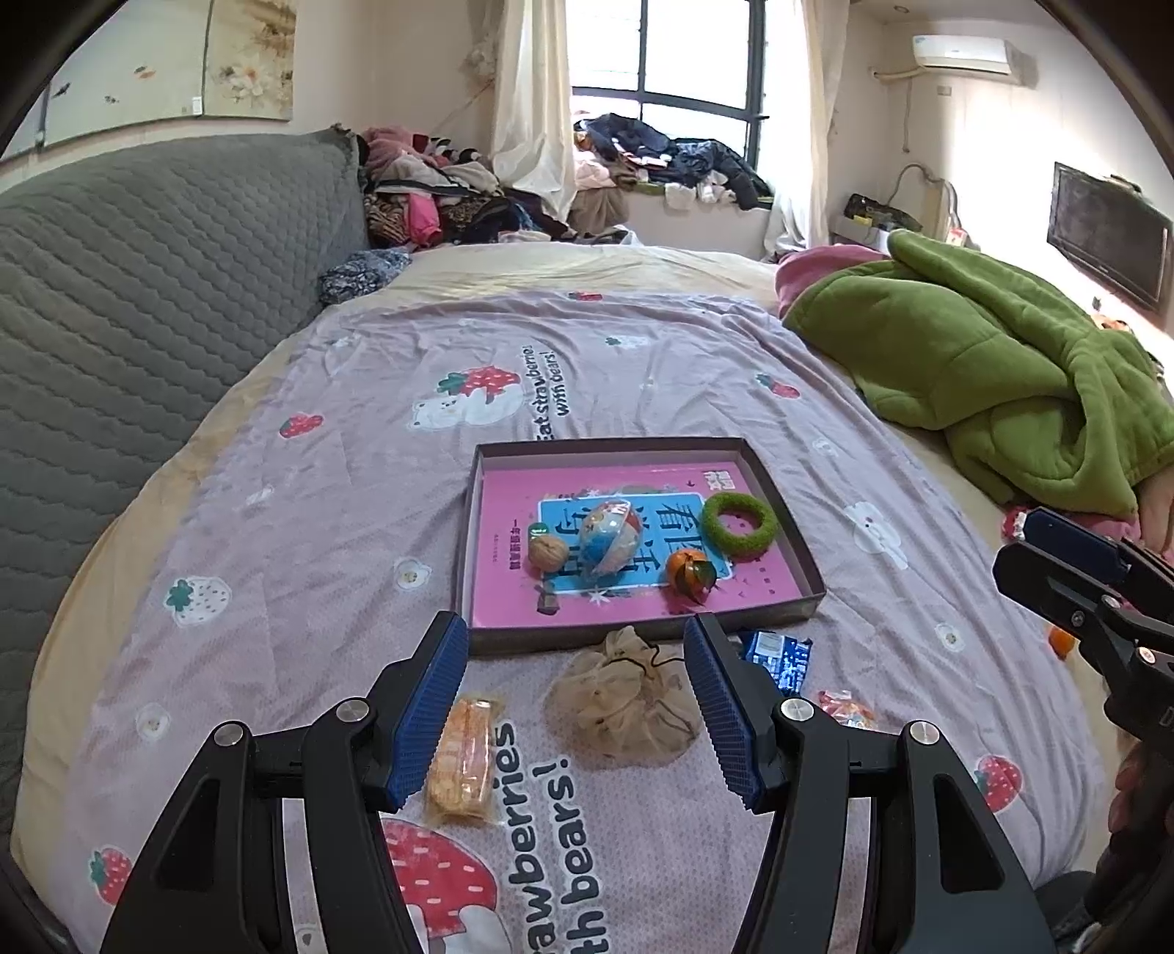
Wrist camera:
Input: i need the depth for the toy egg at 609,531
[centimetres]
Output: 35.5 cm
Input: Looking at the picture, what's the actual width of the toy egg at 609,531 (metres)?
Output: 0.051 m
